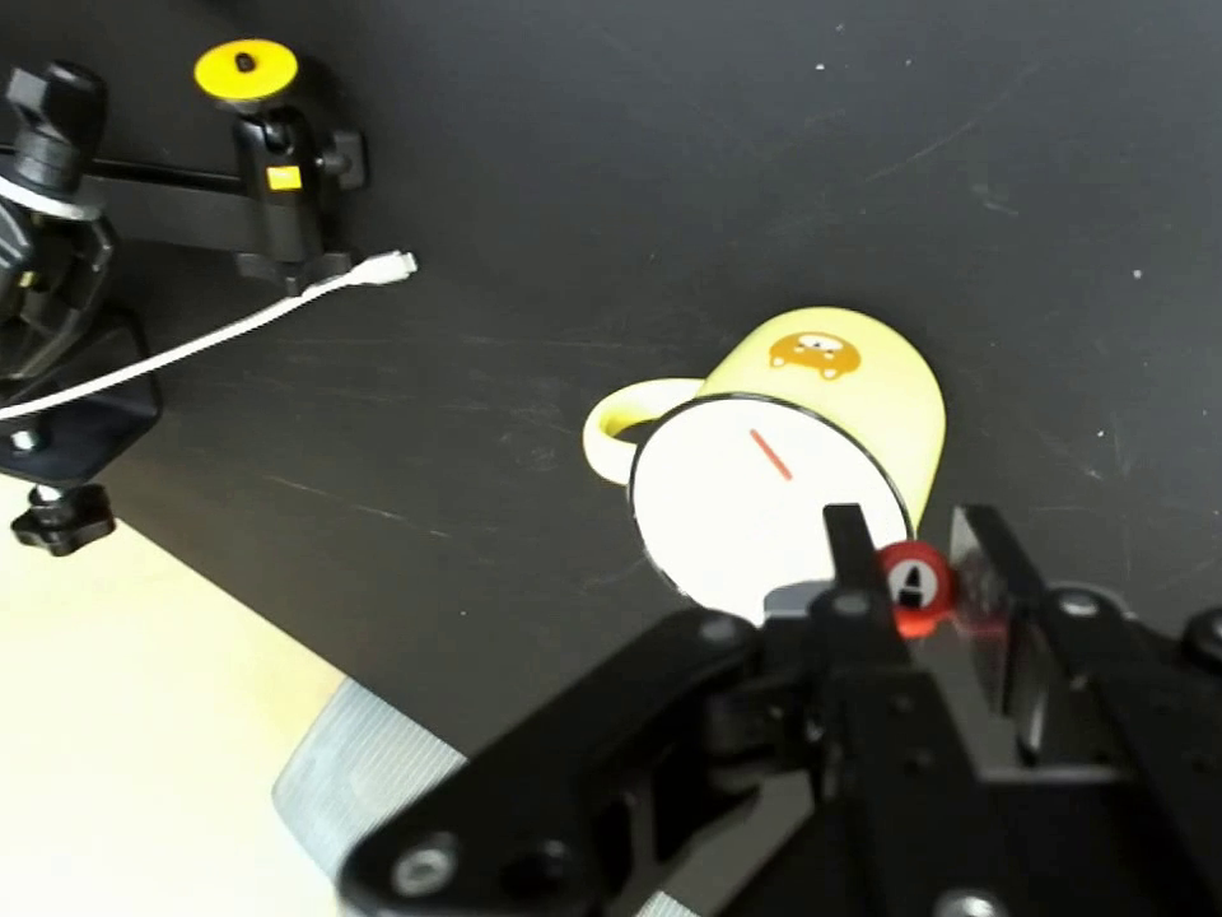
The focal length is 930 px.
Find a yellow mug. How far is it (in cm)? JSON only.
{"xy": [808, 428], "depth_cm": 27.2}
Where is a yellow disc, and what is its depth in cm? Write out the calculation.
Position in the image: (248, 68)
Edges: (194, 75), (296, 66)
Apparent size = √((296 - 194)² + (75 - 66)²) = 102 px
Actual size ≈ 3.4 cm
Distance = focal length × actual size / apparent size = 930 × 3.4 / 102 = 31.0 cm
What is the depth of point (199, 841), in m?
0.686
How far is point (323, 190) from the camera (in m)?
0.379
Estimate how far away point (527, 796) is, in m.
0.090
